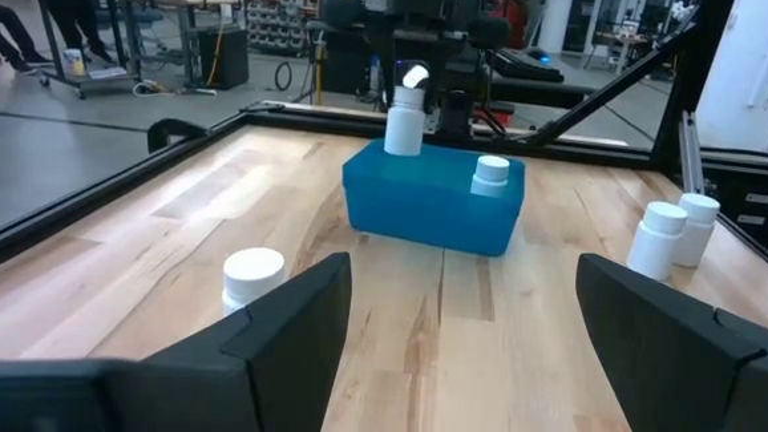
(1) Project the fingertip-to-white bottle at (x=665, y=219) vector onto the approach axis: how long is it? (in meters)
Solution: 0.291
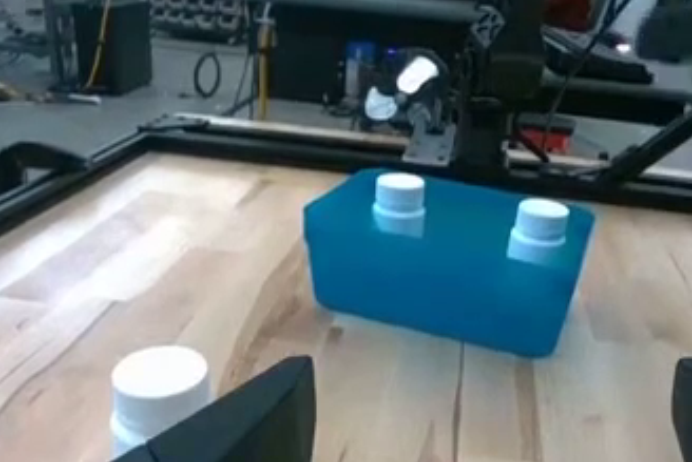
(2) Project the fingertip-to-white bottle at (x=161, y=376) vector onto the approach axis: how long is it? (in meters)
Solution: 0.156
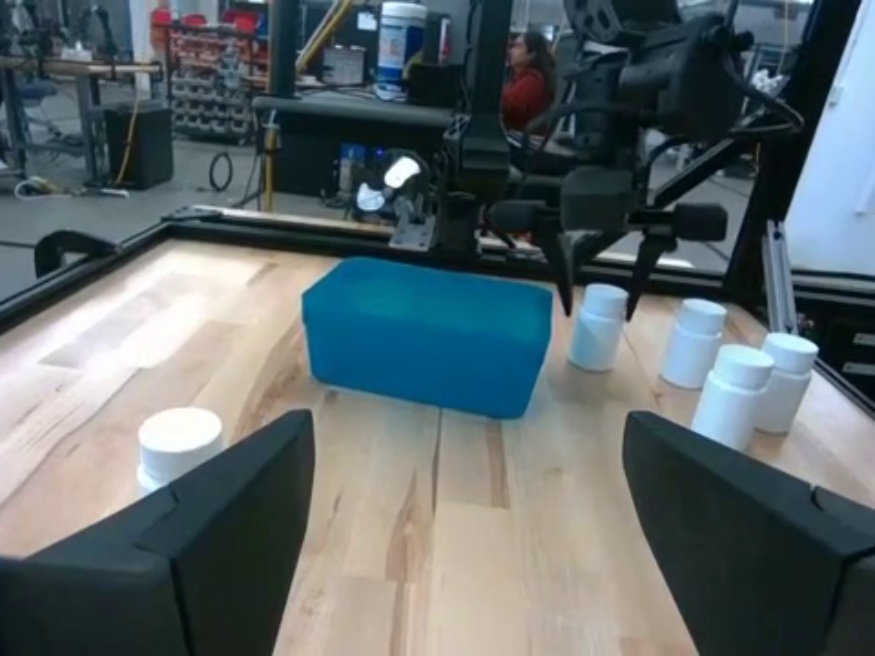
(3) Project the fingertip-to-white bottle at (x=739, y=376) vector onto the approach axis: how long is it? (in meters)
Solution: 0.288
